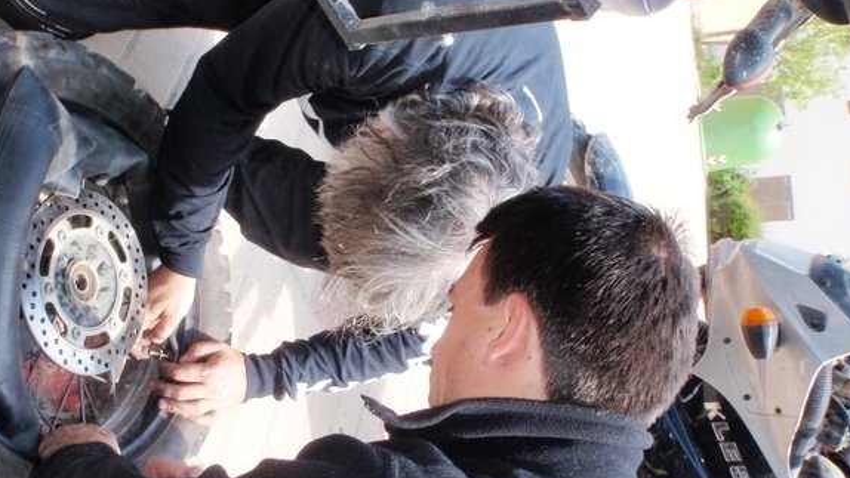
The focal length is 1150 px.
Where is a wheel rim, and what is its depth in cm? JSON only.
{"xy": [107, 315], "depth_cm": 152.5}
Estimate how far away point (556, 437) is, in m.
1.173
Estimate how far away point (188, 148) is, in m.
1.482
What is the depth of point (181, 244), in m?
1.591
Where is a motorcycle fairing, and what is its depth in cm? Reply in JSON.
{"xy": [792, 354], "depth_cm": 187.6}
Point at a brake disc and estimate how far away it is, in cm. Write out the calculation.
Location: (83, 283)
Opposite edges: (80, 191), (91, 375)
Size in the image = √((91 − 80)² + (375 − 191)²) = 184 px
Physical size ≈ 24.0 cm
Distance from the camera = focal length × physical size / size in the image = 1150 × 24.0 / 184 = 150.0 cm
